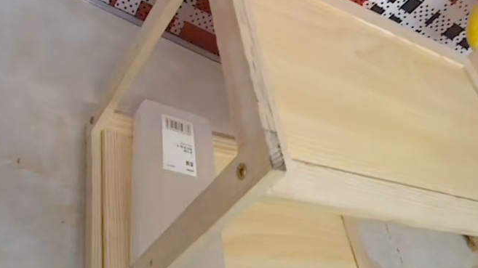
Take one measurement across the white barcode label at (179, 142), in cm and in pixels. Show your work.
Physical size ~ 4.8 cm
Opposite edges: (179, 119), (179, 172)
Size in the image = 172 - 119 = 53 px
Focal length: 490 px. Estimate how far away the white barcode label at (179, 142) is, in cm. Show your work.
Distance = focal length * physical size / size in the image = 490 * 4.8 / 53 = 44.4 cm
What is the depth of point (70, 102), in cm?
46.1
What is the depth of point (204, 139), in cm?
45.8
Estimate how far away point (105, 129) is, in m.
0.436
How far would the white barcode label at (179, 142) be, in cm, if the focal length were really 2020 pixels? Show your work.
Distance = focal length * physical size / size in the image = 2020 * 4.8 / 53 = 182.9 cm
